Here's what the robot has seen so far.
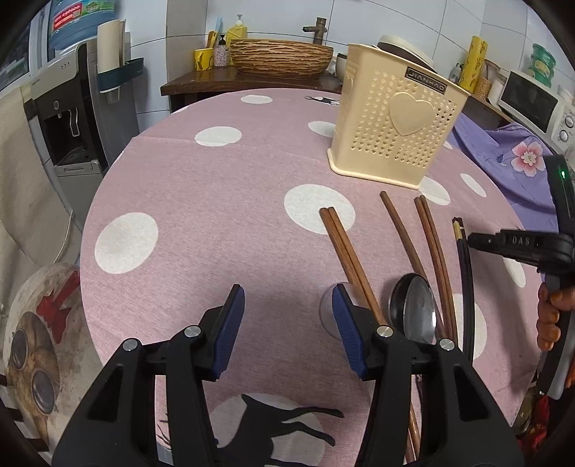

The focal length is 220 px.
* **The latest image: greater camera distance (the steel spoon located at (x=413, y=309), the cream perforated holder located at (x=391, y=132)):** The cream perforated holder
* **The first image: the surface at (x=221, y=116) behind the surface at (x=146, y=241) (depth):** 0.175 m
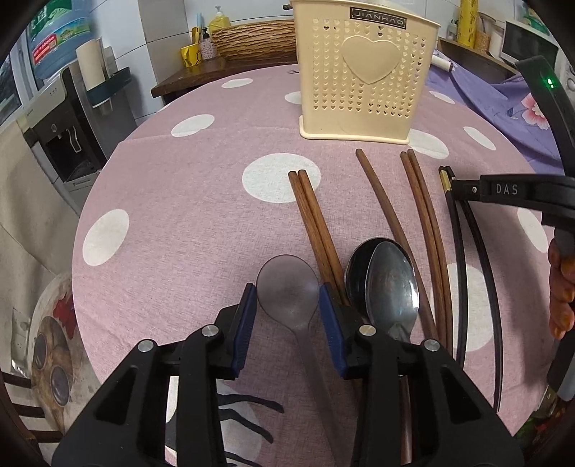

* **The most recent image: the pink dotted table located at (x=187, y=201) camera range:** 0.181 m
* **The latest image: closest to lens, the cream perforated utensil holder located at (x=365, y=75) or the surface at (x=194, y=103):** The cream perforated utensil holder located at (x=365, y=75)
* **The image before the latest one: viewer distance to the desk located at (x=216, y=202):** 0.202 m
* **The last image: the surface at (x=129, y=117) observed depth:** 0.635 m
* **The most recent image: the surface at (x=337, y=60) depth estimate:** 0.151 m
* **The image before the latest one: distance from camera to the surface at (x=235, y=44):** 0.529 m
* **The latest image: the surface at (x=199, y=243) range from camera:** 0.155 m
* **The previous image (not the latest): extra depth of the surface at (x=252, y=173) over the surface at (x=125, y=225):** 0.067 m
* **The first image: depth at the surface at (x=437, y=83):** 0.148 m
